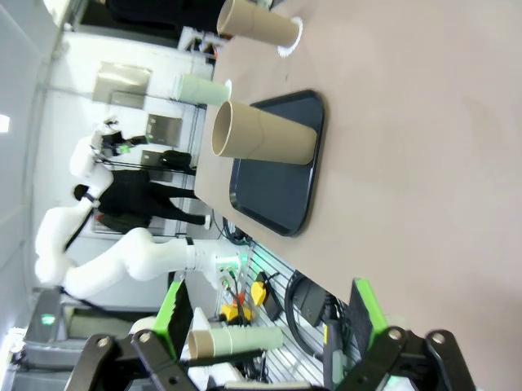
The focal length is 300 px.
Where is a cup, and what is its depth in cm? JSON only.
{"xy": [247, 132], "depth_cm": 40.2}
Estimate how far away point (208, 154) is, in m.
1.013
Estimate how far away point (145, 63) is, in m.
3.669
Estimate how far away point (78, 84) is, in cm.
332.7
